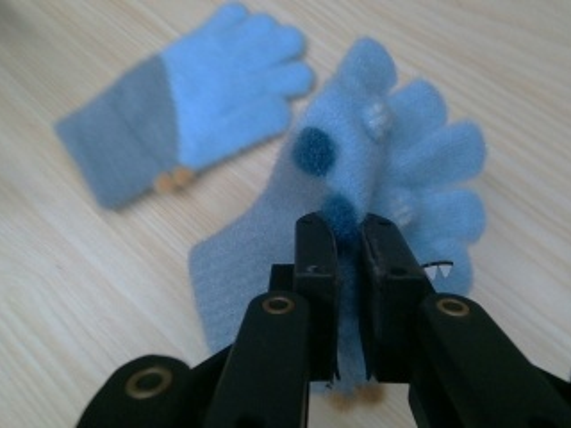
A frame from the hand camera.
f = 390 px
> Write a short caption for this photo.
A black gripper handles fuzzy blue gloves on a light wood surface.
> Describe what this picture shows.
A black gripper is closing on a fuzzy blue glove with dark blue spots, while a blue and grey glove lies nearby on a pale wood-grain surface.
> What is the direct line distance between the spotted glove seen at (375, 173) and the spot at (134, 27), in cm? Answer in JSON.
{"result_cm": 20.4}
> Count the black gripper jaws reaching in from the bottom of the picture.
Two jaws
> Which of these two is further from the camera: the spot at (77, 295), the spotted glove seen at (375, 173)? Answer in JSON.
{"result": "spot at (77, 295)"}
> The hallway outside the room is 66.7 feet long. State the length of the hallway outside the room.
66.7 feet
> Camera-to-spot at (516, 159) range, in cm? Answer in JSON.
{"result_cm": 19.5}
